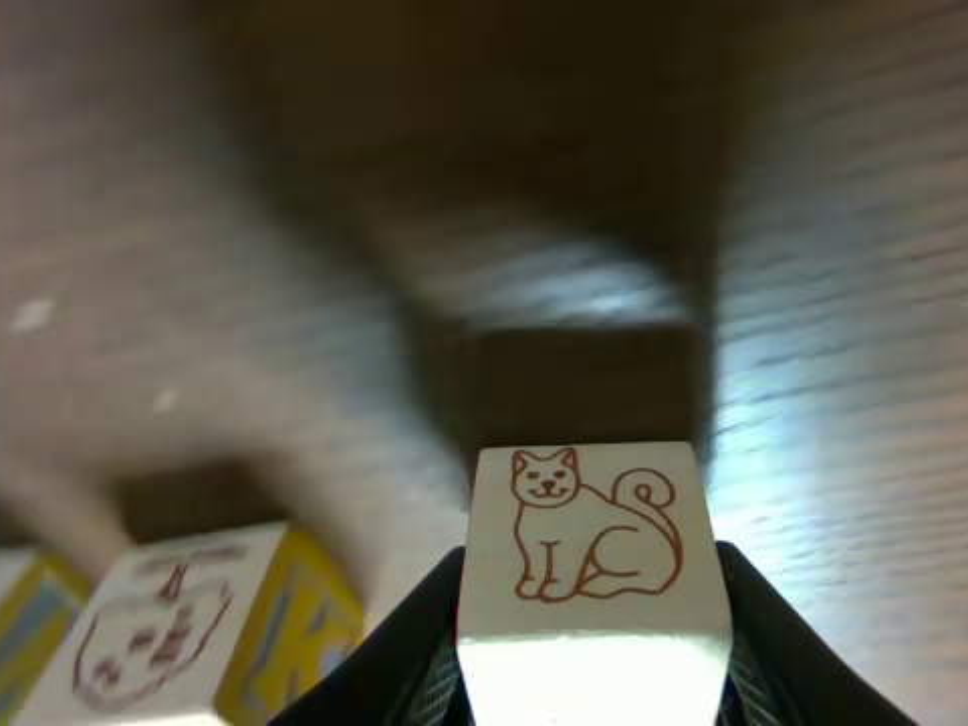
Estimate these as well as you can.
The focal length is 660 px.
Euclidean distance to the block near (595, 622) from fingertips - 0.7 inches.
